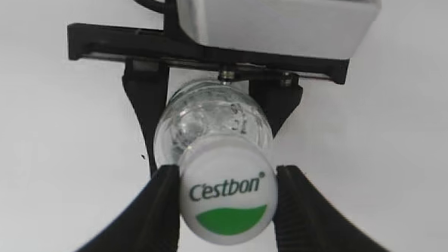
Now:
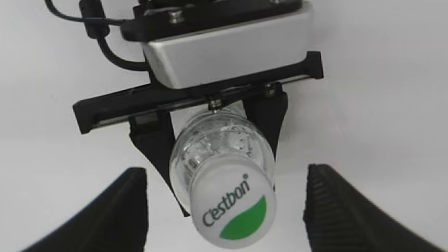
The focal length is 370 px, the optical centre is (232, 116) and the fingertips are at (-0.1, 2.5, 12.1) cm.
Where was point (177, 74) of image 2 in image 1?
[208, 27]
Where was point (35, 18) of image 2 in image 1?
out of view
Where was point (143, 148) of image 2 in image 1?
[132, 97]
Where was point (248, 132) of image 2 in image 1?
[251, 115]
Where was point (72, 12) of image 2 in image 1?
out of view
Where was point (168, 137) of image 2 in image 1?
[162, 93]
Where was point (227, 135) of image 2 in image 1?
[222, 110]
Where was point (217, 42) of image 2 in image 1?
[265, 4]
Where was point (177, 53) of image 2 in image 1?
[216, 2]
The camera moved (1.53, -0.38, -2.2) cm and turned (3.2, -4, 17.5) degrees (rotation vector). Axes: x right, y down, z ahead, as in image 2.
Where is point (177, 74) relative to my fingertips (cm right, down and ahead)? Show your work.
Same point in image 1: (208, 27)
Lens distortion: small
With the camera's turn undone = (208, 27) rotated by (-3.2, 4, -17.5) degrees = (211, 56)
Shift in x = 211 − 177 = 34 px
Pixels from centre = 211 − 232 = -21 px
Depth = (focal length × move right − pixels from centre × move ahead) ÷ shift = (370 × 1.53 − (-21) × (-2.2)) ÷ 34 = (566.1 − 46.2) ÷ 34 = 519.9 ÷ 34 = 15.3 cm
Right of the camera = (x − centre x) × depth ÷ focal length = (177 − 232) × 15.3 ÷ 370 = -2.3 cm
Down from the camera = (y − centre y) × depth ÷ focal length = (74 − 116) × 15.3 ÷ 370 = -1.7 cm
Offset = (right, down, depth) − fingertips = (-2.3, -1.7, 15.3) − (-0.1, 2.5, 12.1) = (-2.2, -4.2, 3.2) cm
Between the fingers? no
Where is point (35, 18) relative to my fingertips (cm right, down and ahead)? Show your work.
Same point in image 1: out of view, so can't triangulate
Estimated depth ≈ 29.5 cm
Right of the camera ≈ -15.6 cm
Down from the camera ≈ -7.7 cm
Offset = (right, down, depth) − fingertips = (-15.6, -7.7, 29.5) − (-0.1, 2.5, 12.1) = (-15.5, -10.2, 17.4) cm
Between the fingers? no
